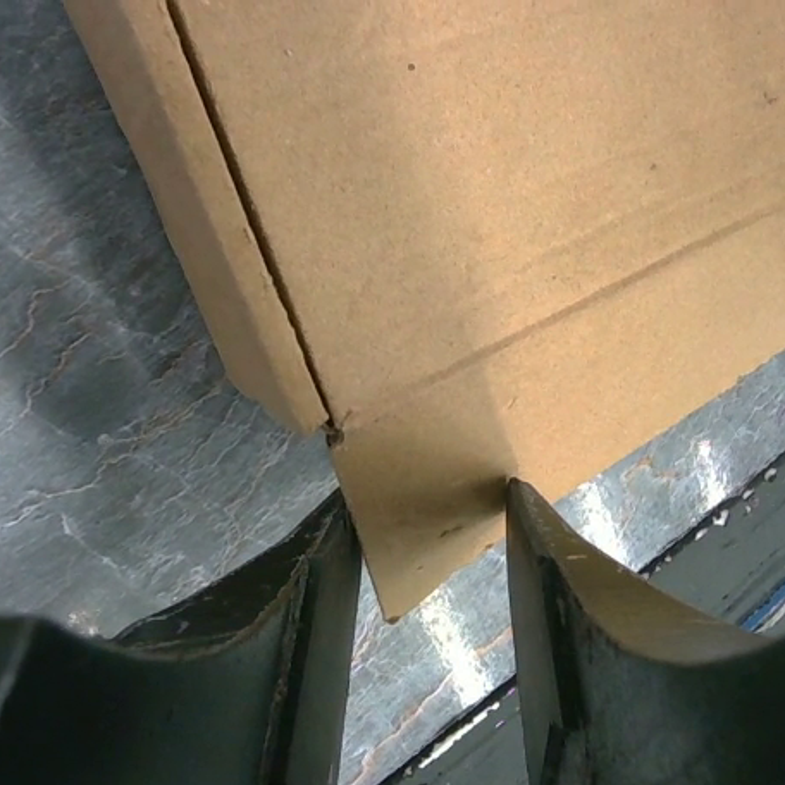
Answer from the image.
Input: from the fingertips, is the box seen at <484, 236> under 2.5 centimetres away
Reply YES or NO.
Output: NO
